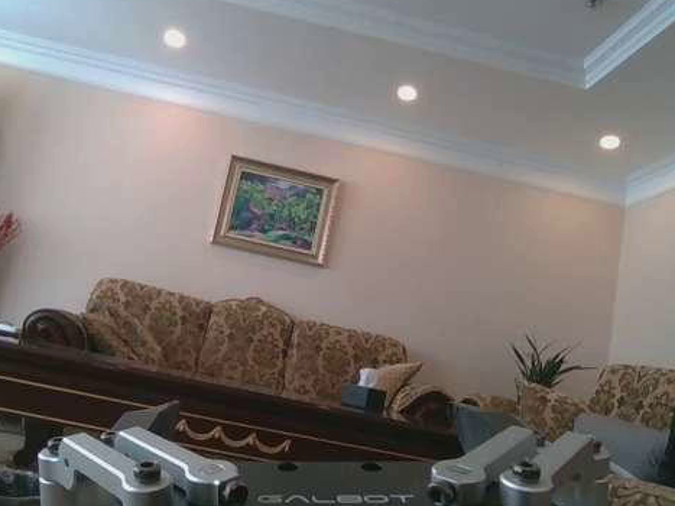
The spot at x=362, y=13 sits 11 feet from the camera.
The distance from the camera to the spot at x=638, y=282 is 14 feet.
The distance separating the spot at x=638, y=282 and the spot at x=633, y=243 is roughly 1 foot.
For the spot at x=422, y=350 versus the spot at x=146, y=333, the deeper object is the spot at x=422, y=350.
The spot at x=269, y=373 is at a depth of 11 feet.
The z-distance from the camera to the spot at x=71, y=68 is 13 feet.
